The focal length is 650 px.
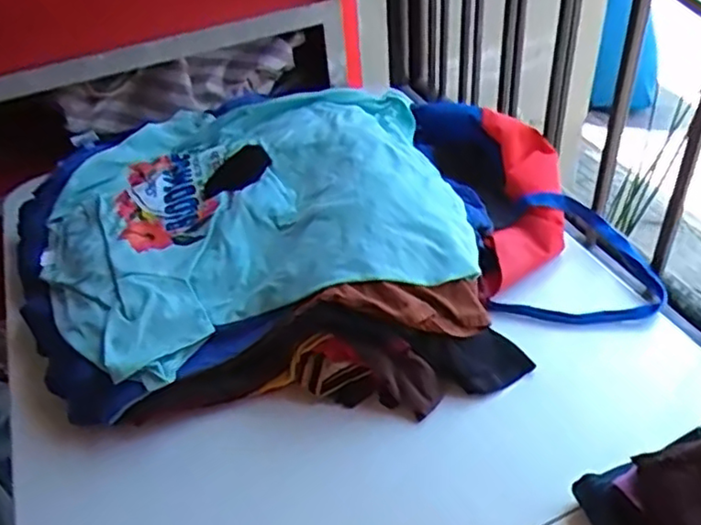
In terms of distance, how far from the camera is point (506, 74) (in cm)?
101.0

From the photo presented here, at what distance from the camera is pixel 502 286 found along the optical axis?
82.5 cm

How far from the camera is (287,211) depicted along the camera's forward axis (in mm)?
781

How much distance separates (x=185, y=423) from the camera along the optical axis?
747 mm

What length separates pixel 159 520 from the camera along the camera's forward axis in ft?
2.567

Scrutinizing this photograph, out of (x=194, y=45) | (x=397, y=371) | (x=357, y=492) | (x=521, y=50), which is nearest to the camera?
(x=397, y=371)

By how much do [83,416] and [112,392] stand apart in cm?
5.8

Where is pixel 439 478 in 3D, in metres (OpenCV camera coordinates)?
(0.099, 0.242, 0.726)

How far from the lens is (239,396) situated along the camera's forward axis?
737 millimetres

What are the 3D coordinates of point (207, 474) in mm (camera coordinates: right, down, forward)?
(-169, 251, 770)

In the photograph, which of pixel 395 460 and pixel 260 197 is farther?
pixel 260 197

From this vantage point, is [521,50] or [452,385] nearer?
[452,385]

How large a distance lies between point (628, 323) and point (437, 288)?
0.252m

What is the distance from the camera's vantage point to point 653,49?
149.5cm

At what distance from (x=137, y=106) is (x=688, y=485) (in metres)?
1.063

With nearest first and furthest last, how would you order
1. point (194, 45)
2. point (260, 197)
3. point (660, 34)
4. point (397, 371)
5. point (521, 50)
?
point (397, 371), point (260, 197), point (521, 50), point (194, 45), point (660, 34)

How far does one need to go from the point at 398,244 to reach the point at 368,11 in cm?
120.6

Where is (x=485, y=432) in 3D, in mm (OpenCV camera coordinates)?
(149, 187, 717)

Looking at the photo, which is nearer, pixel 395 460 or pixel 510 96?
pixel 395 460

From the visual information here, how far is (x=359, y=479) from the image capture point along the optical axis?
2.468 feet

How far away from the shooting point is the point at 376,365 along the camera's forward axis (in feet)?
2.258

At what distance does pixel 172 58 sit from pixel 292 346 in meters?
0.696

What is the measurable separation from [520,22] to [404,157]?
1.056ft
